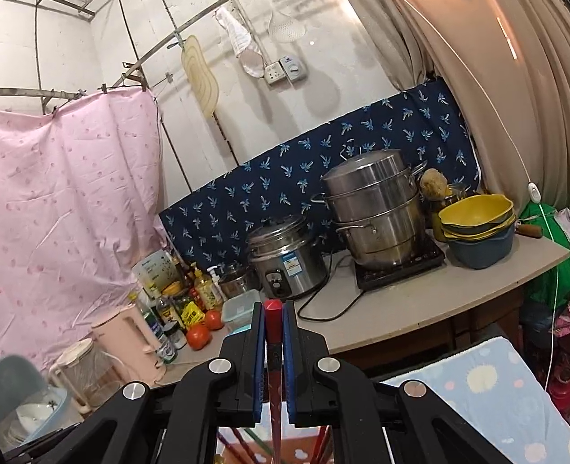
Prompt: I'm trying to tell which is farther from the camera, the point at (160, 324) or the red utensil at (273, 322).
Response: the point at (160, 324)

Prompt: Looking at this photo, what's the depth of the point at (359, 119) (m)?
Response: 1.008 m

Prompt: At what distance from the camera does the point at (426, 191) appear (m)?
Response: 0.821 m

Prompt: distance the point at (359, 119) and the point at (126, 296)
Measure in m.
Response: 1.173 m

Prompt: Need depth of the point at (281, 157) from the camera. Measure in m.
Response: 1.104 m

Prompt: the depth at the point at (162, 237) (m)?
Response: 1.303 m

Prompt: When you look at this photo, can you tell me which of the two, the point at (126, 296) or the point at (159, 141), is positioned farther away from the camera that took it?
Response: the point at (159, 141)

